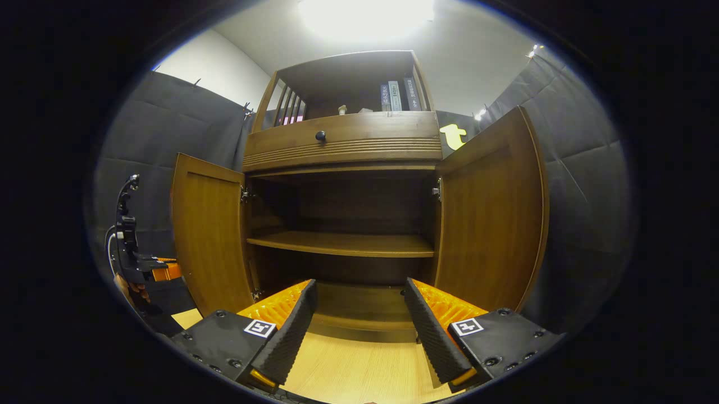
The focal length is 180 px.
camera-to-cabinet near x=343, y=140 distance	411 mm.
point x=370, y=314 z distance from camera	525 mm.
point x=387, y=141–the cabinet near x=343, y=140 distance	106 mm.
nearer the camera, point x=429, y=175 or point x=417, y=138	Point x=417, y=138.
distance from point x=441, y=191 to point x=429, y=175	111 mm.
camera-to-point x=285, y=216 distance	682 mm.
